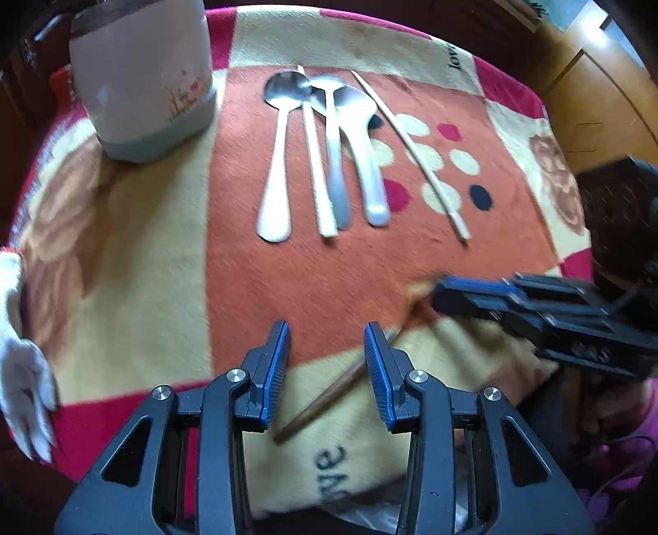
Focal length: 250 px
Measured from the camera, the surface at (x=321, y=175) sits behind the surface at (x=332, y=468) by 2.0 inches.
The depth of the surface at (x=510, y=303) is 4.2 inches.
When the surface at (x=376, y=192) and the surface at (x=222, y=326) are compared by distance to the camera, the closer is the surface at (x=222, y=326).
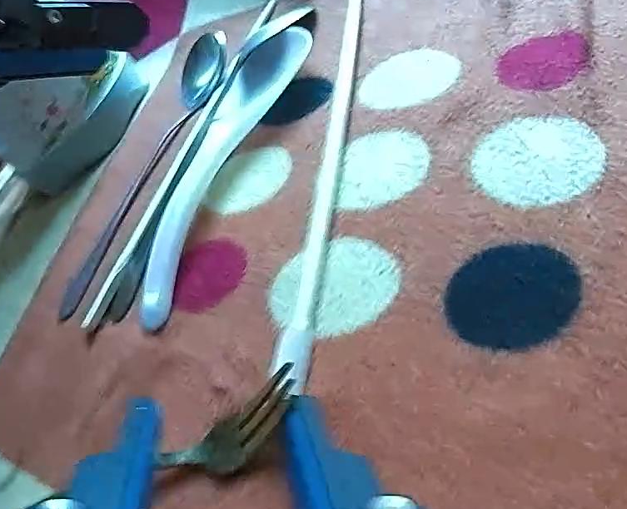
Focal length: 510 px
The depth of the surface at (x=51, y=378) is 7.4 inches.
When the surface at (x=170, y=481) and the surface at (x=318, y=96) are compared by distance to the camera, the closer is the surface at (x=170, y=481).
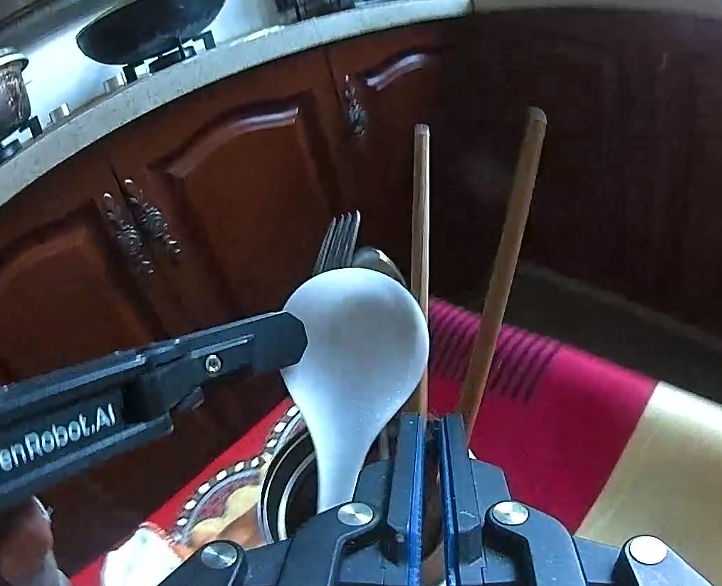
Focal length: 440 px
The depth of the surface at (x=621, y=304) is 36.8 inches.
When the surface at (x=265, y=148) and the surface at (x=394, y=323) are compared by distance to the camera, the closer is the surface at (x=394, y=323).
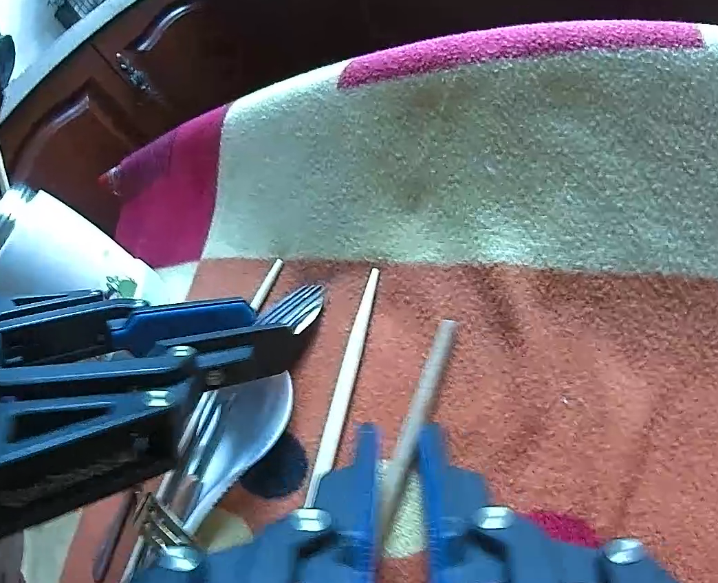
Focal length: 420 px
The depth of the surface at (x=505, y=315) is 5.2 inches.
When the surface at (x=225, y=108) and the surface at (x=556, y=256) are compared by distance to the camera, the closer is the surface at (x=556, y=256).
